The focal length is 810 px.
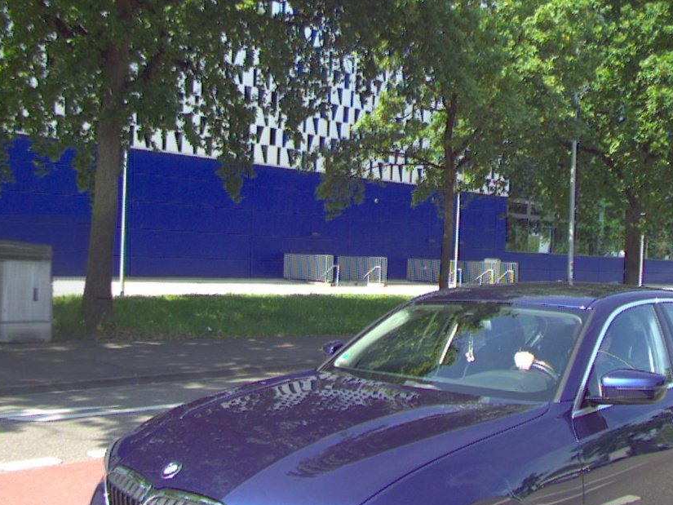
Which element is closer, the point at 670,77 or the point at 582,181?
the point at 670,77

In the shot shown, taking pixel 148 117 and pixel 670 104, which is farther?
pixel 670 104

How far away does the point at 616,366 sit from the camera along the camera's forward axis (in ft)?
13.4

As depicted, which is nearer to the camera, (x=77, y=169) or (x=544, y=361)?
(x=544, y=361)

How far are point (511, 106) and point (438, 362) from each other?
13.3 m

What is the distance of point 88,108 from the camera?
590 inches

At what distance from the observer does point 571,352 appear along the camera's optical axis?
3.68 metres

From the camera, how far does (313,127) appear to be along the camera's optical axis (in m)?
36.4

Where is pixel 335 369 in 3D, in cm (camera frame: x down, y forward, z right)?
(60, 431, -1)

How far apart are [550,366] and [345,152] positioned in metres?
17.7

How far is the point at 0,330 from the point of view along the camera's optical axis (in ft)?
41.4

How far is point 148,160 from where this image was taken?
30.8 metres

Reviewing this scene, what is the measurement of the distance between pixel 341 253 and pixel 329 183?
15292mm

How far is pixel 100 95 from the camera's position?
48.3 ft

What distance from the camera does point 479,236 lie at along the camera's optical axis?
4485 centimetres

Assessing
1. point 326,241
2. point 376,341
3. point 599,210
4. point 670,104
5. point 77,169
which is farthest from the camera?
point 326,241

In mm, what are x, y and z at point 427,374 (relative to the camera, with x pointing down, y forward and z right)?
(736, 5062, 557)

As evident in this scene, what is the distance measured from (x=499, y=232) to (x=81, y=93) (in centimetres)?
3367

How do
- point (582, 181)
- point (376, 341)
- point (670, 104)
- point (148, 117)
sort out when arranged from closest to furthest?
point (376, 341), point (148, 117), point (670, 104), point (582, 181)

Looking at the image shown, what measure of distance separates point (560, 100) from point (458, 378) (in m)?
15.3

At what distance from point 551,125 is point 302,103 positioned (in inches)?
272

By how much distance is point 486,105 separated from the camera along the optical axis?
1992 cm

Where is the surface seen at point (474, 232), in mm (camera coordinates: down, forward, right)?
(-1073, 44537, 7442)
